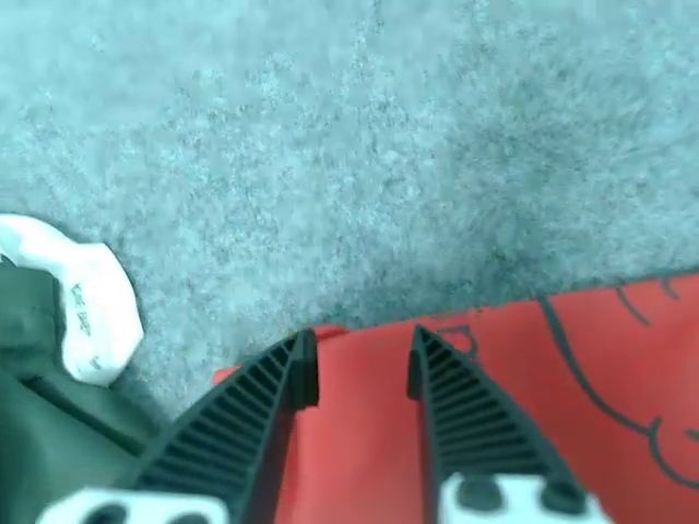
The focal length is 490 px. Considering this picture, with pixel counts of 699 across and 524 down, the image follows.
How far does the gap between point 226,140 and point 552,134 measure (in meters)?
0.13

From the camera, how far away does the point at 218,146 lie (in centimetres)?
21.6

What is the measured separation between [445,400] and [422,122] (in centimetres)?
13.4

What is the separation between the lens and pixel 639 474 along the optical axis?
142mm

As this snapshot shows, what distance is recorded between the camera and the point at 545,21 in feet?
0.67

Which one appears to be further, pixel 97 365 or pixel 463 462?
pixel 97 365

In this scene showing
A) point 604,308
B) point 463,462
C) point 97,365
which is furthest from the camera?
point 97,365

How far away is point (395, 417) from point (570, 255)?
85 mm

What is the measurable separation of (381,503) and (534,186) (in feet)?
0.41

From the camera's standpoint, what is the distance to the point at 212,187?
21.1cm

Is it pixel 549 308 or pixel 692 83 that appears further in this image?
pixel 692 83

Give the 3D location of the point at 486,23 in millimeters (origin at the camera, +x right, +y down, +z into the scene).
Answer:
(59, -102, 210)

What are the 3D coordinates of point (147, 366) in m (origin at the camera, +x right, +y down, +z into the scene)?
(-0.078, 0.040, 0.192)

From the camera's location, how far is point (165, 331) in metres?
0.20

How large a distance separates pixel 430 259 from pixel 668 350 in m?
0.08

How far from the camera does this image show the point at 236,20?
0.23m

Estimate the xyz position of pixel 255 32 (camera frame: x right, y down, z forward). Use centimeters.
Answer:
(-4.3, -10.8, 23.0)

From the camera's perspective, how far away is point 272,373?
114 mm

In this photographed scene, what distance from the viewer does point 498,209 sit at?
187mm

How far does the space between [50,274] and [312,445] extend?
0.404ft

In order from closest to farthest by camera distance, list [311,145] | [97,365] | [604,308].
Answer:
[604,308]
[97,365]
[311,145]

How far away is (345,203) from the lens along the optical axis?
19.8 cm

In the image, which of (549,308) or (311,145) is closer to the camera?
(549,308)
